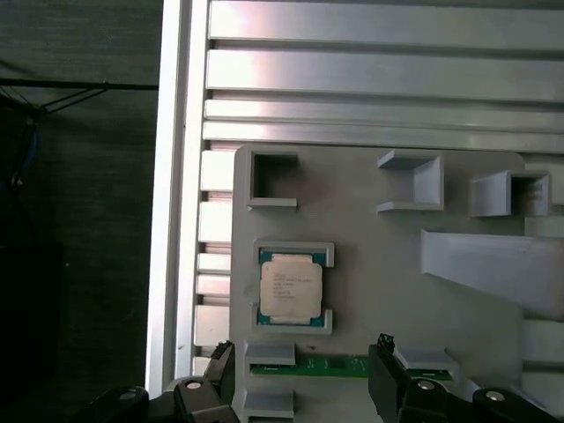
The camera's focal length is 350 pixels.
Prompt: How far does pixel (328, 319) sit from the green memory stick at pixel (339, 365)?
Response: about 3.4 cm

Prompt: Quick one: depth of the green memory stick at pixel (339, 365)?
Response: about 24.6 cm

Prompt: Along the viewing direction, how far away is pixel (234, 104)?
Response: about 27.2 cm

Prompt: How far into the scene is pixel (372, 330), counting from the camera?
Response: about 25.9 cm

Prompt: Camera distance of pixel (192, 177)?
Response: about 27.1 cm

